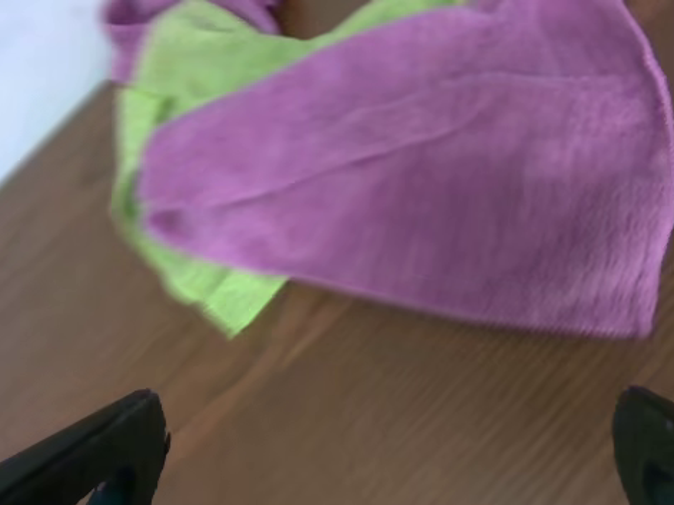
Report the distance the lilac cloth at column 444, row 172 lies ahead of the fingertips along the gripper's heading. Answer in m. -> 0.182 meters forward.
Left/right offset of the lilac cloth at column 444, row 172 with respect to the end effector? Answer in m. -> That's 0.033 meters to the right.
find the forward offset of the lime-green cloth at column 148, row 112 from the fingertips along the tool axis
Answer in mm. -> Roughly 284 millimeters ahead of the tips.
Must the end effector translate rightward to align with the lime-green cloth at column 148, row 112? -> nope
